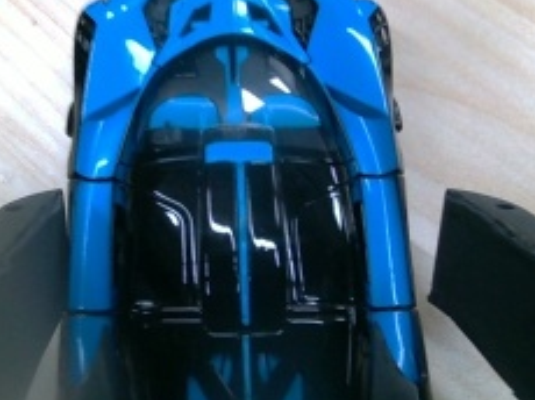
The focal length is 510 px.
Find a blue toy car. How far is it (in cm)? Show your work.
Position in the image: (245, 356)
Endpoints: (70, 209), (403, 209)
Span in pixels = 403 - 70 = 333 px
True span: about 5.3 cm
Depth = focal length * true span / span in pixels = 510 * 5.3 / 333 = 8.1 cm
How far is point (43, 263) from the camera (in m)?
0.077
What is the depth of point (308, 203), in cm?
7.9
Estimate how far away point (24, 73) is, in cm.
13.3
